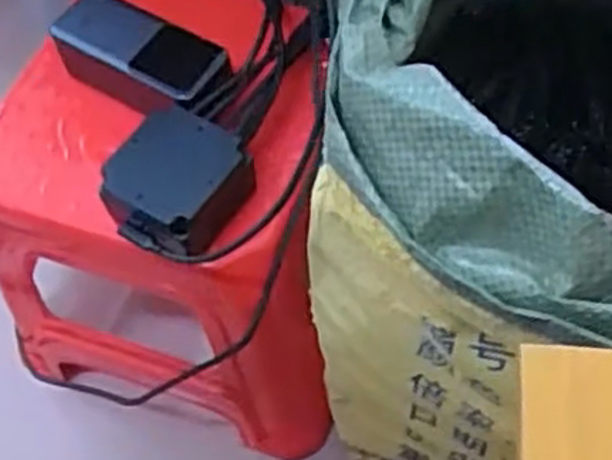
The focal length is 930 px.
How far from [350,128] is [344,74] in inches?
1.15

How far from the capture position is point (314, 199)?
63.4 cm

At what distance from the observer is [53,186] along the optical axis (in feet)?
2.202

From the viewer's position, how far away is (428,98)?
0.461 m

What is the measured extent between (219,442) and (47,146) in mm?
315

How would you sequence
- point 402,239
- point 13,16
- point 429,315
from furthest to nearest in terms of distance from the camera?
point 13,16
point 429,315
point 402,239

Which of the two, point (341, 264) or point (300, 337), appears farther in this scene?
point (300, 337)

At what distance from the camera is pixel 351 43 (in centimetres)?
50.9

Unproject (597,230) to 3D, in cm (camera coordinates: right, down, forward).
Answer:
(13.4, 0.0, 42.4)

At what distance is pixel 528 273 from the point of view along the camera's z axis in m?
0.460

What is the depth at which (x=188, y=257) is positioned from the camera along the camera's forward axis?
60.1 centimetres

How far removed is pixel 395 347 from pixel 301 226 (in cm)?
10.5

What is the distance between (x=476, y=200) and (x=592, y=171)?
0.481 feet

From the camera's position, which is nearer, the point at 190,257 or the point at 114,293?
the point at 190,257

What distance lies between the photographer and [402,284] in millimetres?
586

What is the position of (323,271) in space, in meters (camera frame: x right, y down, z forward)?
(0.012, 0.029, 0.642)

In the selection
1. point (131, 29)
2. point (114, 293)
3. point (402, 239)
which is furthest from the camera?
point (114, 293)

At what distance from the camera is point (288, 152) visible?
2.291ft

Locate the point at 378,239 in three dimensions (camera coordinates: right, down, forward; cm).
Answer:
(4.0, 0.5, 51.6)

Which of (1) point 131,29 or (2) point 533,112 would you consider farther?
(1) point 131,29

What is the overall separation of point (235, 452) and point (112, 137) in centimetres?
31.7

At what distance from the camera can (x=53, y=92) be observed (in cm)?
68.6

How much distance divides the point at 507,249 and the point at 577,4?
27.4cm
